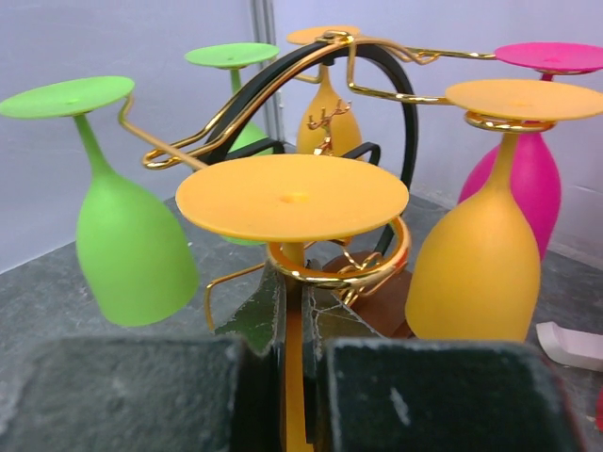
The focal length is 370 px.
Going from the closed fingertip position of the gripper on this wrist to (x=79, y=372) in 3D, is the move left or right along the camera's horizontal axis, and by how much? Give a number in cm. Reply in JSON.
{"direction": "left", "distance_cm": 1.8}

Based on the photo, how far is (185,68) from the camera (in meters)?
0.665

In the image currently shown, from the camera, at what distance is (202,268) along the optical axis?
500mm

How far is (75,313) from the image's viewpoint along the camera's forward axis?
0.450 m

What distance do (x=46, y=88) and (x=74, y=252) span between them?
1.237ft

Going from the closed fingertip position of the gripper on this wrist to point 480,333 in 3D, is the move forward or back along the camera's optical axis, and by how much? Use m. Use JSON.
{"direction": "forward", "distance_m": 0.075}

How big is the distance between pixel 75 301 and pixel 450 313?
0.450 meters

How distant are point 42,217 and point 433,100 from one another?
637mm

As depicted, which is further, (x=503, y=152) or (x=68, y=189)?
(x=68, y=189)

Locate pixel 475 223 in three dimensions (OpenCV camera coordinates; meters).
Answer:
(0.102, -0.002, 0.215)

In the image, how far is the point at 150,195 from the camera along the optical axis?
27.6cm

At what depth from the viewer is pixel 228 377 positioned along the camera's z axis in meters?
0.033

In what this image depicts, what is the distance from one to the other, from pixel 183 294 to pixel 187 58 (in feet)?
0.598

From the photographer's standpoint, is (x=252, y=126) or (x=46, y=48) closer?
(x=252, y=126)

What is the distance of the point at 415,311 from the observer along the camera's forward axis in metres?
0.257

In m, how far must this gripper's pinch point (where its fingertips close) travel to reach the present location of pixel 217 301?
0.326

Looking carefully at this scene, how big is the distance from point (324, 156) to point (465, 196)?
21.1 cm

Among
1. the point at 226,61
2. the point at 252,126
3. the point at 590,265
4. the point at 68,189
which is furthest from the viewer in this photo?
the point at 68,189

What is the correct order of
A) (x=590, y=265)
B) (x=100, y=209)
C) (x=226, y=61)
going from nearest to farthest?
(x=100, y=209), (x=226, y=61), (x=590, y=265)

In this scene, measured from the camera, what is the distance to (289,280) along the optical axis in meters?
0.114

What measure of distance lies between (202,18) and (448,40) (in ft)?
1.405

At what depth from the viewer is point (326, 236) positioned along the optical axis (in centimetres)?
9.4

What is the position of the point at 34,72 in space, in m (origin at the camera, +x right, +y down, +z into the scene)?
(-0.381, -0.220, 0.520)

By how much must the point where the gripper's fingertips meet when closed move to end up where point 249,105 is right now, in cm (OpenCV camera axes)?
(-2.5, -8.0, 4.1)

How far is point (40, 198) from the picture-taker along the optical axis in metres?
0.587

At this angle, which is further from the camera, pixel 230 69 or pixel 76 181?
pixel 76 181

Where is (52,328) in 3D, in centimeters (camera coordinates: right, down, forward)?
(-29.6, 12.0, 43.3)
